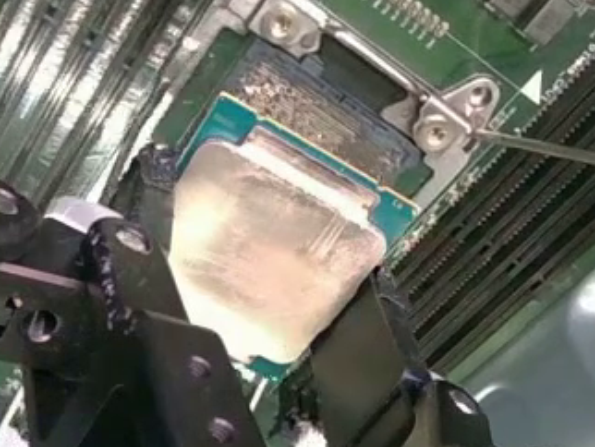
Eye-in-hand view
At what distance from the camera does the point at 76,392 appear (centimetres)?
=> Approximately 9.6 centimetres
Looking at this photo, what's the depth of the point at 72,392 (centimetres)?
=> Approximately 10.3 centimetres
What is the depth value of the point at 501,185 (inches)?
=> Approximately 7.7 inches
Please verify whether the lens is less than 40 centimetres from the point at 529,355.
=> Yes
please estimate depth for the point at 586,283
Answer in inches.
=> Approximately 8.5 inches
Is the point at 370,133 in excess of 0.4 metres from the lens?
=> No
